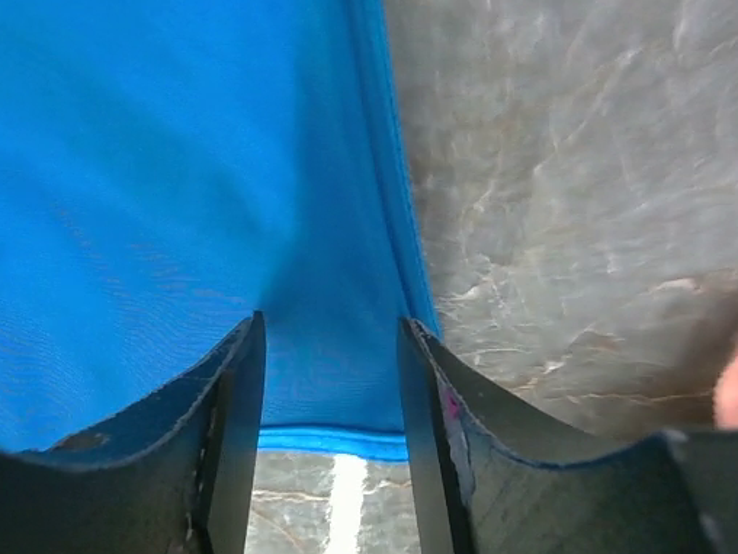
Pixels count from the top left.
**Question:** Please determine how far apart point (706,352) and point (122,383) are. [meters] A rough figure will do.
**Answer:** 0.18

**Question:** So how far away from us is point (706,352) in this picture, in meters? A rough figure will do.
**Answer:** 0.18

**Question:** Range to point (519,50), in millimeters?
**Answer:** 139

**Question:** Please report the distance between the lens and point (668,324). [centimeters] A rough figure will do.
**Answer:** 18

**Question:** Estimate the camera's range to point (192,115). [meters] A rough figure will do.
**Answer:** 0.14

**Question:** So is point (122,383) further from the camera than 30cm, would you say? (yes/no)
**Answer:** no

